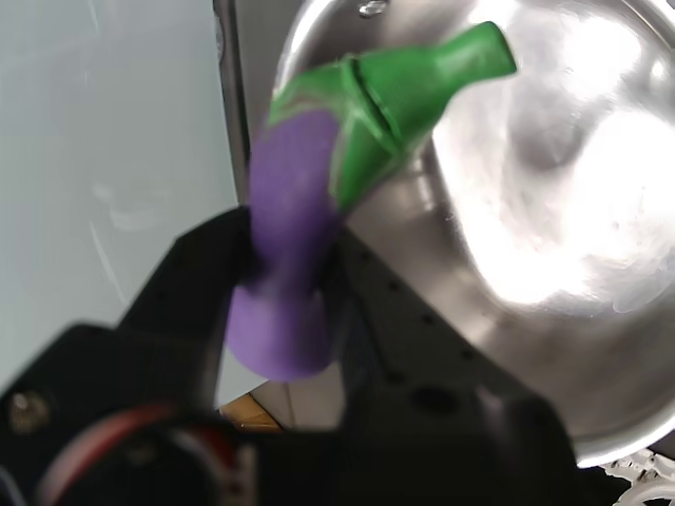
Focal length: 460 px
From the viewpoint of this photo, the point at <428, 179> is 25.9 cm away.
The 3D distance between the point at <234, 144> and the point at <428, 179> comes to 23.5 cm.
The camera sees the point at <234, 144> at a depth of 42.9 cm.
